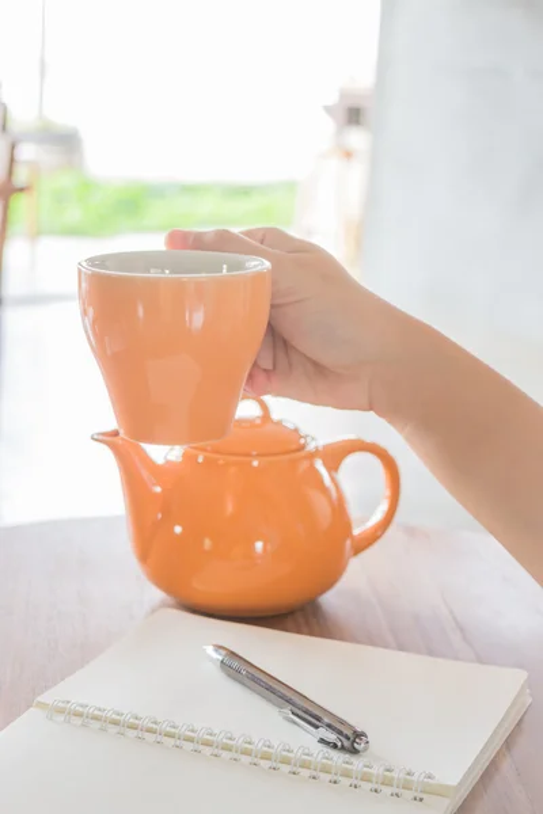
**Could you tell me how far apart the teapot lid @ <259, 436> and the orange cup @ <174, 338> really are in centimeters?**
I get 20.0 cm.

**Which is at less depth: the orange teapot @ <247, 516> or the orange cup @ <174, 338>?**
The nearer one is the orange cup.

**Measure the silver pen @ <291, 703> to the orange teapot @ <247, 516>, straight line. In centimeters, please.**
Approximately 14.6 cm.

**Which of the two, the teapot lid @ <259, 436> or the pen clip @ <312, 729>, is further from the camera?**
The teapot lid lies farther out.

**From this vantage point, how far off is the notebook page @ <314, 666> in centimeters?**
Approximately 92.7 cm.

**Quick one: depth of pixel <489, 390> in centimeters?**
The camera is 101.6 cm from pixel <489, 390>.

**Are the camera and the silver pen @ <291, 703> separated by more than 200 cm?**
no

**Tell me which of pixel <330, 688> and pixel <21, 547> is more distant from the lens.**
Pixel <21, 547> is the more distant one.

